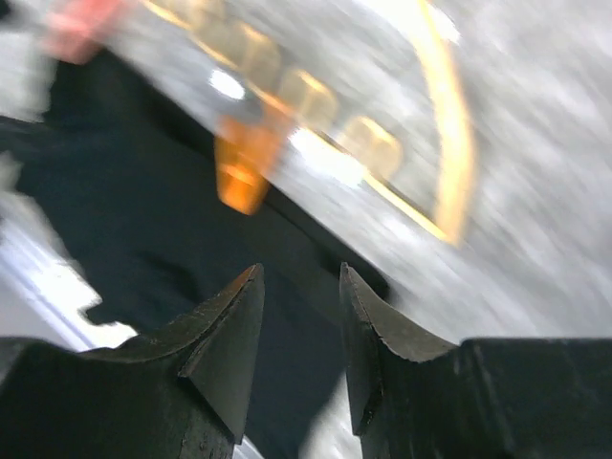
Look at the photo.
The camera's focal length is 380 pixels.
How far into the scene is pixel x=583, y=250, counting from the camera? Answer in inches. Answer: 8 inches
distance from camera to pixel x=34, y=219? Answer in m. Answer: 0.40 metres
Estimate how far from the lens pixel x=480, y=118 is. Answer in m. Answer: 0.20 metres
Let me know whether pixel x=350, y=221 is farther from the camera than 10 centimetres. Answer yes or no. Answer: Yes
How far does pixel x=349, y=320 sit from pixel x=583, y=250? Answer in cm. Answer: 16 centimetres
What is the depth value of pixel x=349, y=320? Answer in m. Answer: 0.11 metres
